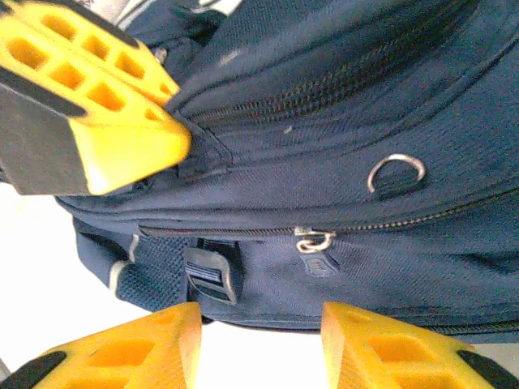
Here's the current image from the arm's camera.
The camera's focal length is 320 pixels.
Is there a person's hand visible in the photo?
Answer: No, there is no hand in view.
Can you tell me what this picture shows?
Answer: A close-up view of a dark blue zippered bag on a white surface, with yellow and black gripper parts at the edges.
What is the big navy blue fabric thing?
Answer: It looks like a fabric bag, such as a backpack, with zippers and straps.
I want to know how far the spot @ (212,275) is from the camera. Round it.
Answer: 0.17 m
